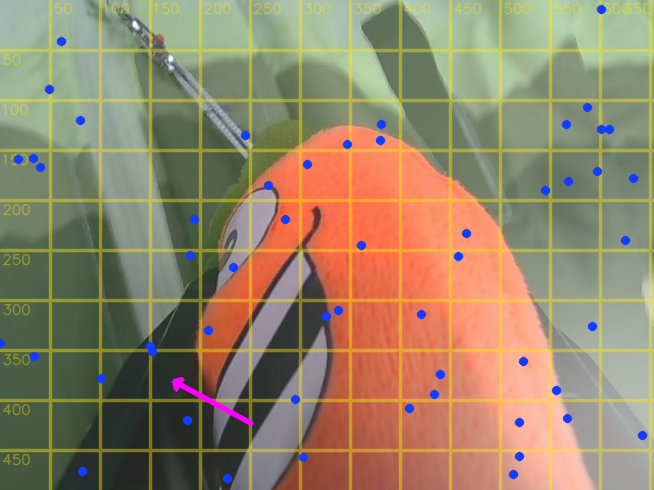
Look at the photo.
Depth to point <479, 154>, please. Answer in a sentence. Its depth is about 14.6 cm.
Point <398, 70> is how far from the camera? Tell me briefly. 15.4 cm or so.
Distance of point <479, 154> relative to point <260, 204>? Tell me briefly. 10.3 cm
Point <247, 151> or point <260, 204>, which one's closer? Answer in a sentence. Point <260, 204> is the nearer one.
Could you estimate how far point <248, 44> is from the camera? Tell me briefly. Roughly 14.2 cm from the viewpoint.
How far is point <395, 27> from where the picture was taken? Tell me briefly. 15.8 cm, roughly.
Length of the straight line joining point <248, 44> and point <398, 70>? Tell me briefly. ~5.7 cm
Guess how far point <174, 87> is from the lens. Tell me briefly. 12.8 cm, roughly.
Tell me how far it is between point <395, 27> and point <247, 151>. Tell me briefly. About 8.5 cm, straight-line.
